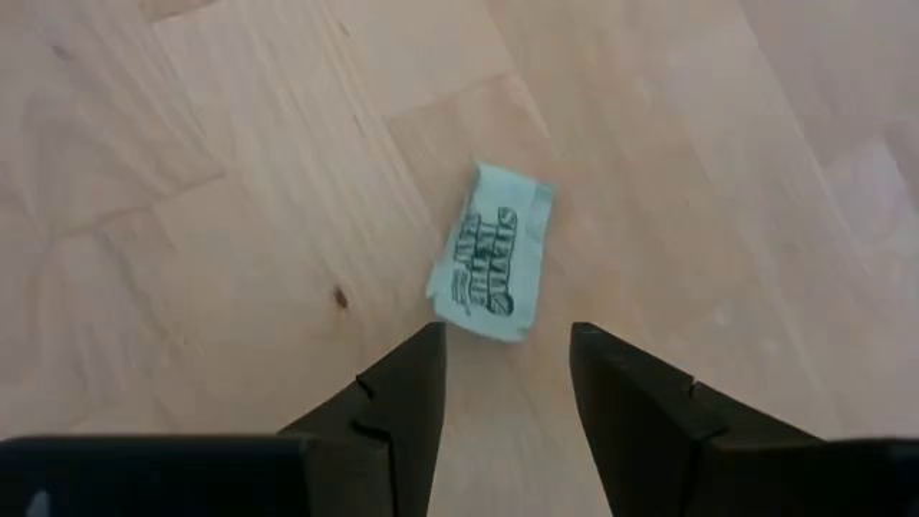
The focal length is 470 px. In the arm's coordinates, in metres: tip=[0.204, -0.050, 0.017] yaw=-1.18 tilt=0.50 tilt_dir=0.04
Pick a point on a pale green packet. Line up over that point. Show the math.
Pale green packet: pixel (483, 285)
Where the gripper would land: (478, 334)
Offset right in the picture ≈ 0.002 m
Offset up in the picture ≈ 0.014 m
Picture right, in the arm's axes = (cos(yaw), sin(yaw)) = (cos(-1.18), sin(-1.18)) = (0.381, -0.925)
Picture up, in the arm's axes = (-sin(yaw), cos(yaw)) = (0.925, 0.381)
Move = offset right * picture right + offset up * picture up = 0.002 * (0.381, -0.925) + 0.014 * (0.925, 0.381) = (0.014, 0.003) m
Goal = tip + move = (0.204, -0.050) + (0.014, 0.003) = (0.218, -0.047) m
Length of the move = sqrt(0.014^2 + 0.003^2) = 0.014 m
Lined up already (within 0.02 m)? 0.014 < 0.02, so yes
